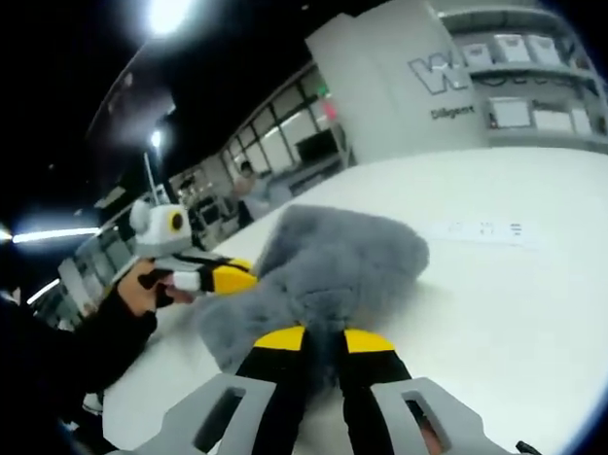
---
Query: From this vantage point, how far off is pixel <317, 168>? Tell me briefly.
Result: Measured from the camera, pixel <317, 168> is 2.66 m away.
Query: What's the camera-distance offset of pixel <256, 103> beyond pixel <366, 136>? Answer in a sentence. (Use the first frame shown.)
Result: The camera's distance to pixel <256, 103> is greater than its distance to pixel <366, 136> by 1.31 m.
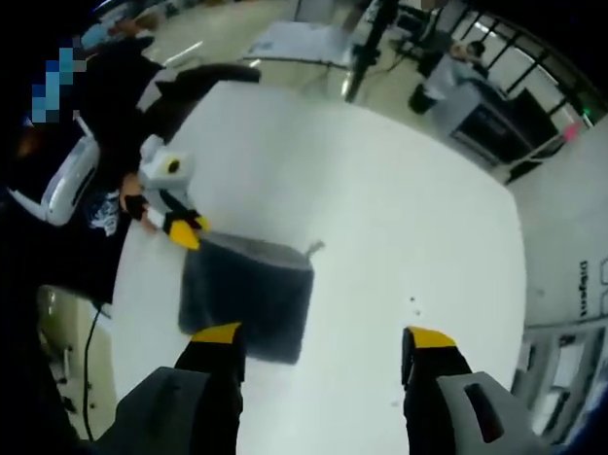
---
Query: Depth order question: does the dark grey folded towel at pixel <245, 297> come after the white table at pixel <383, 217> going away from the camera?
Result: No
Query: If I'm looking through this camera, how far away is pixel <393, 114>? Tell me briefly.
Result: The scene depth at pixel <393, 114> is 1.71 m.
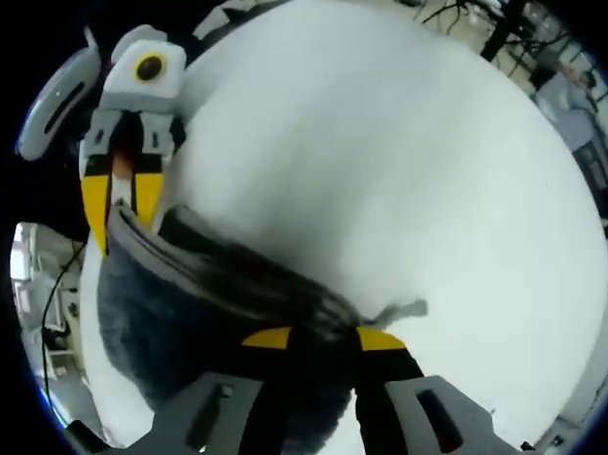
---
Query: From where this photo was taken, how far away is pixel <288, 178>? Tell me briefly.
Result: Pixel <288, 178> has a depth from the camera of 0.16 m.
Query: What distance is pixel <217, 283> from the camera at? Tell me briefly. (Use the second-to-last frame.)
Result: The z-distance from the camera to pixel <217, 283> is 0.24 m.
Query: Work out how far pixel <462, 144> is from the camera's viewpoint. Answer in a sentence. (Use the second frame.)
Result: Judging by eye, pixel <462, 144> is 1.64 m from the camera.
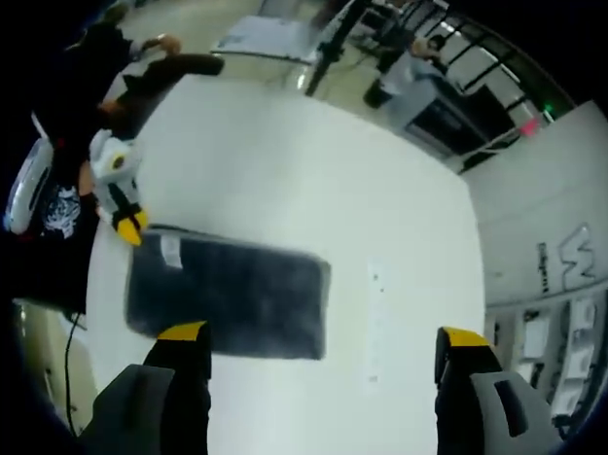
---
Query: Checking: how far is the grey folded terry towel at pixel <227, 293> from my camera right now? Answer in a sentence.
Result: The grey folded terry towel at pixel <227, 293> is at a depth of 0.29 m.
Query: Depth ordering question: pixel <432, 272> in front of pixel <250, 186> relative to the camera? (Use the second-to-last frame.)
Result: Yes
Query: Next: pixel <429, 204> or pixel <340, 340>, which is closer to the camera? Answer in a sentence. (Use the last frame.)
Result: Weighing pixel <429, 204> against pixel <340, 340> for camera distance, the nearer is pixel <340, 340>.
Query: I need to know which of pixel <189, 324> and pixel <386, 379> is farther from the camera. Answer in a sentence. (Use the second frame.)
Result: In terms of distance to the camera, between pixel <189, 324> and pixel <386, 379> the larger belongs to pixel <386, 379>.
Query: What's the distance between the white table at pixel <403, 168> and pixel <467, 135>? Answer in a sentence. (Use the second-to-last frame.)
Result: Between the white table at pixel <403, 168> and pixel <467, 135>, the distance is 0.10 m.
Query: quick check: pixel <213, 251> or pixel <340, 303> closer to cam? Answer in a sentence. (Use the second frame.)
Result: Between pixel <340, 303> and pixel <213, 251>, the nearer to the camera turns out to be pixel <213, 251>.
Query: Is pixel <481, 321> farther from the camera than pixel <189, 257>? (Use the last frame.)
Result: Yes
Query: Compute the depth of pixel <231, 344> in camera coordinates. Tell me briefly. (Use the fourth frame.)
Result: Pixel <231, 344> appears at a camera distance of 0.27 m.
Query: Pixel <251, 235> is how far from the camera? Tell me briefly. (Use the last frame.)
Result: The scene depth at pixel <251, 235> is 0.36 m.
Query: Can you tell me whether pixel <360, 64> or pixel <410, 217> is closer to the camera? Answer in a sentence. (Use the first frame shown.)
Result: Of pixel <360, 64> and pixel <410, 217>, the shallower in depth is pixel <410, 217>.
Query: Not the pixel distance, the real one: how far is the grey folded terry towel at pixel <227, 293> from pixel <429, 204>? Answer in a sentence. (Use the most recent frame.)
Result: Pixel <429, 204> lies at a distance from the grey folded terry towel at pixel <227, 293> of about 0.61 m.
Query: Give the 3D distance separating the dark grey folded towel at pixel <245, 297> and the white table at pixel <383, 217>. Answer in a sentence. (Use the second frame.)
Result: As the crow flies, the dark grey folded towel at pixel <245, 297> to the white table at pixel <383, 217> is 0.30 m.
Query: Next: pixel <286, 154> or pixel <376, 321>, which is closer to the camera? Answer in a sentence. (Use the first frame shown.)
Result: Looking at pixel <286, 154> and pixel <376, 321>, what sits nearer the lens is pixel <376, 321>.
